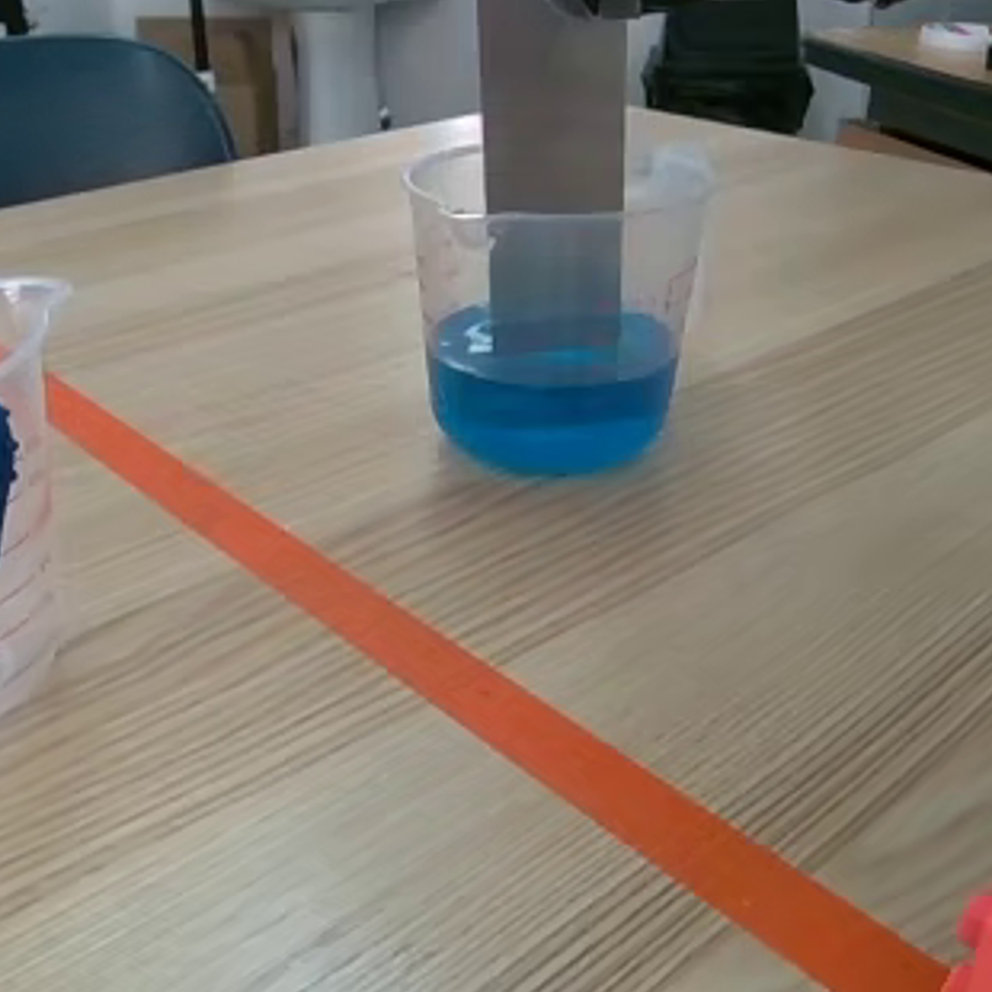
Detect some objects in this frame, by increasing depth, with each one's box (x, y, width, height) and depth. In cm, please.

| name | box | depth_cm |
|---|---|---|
| clear plastic measuring cup | [406, 147, 311, 330] | 36.3 |
| cardboard box | [134, 16, 151, 141] | 273.8 |

